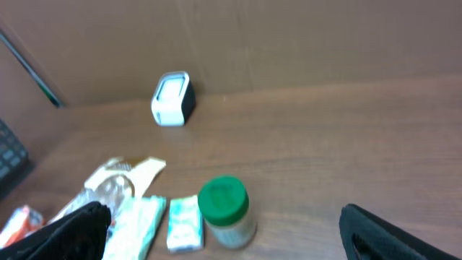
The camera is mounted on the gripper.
the green-lidded round jar approach depth from the gripper tips	17 cm
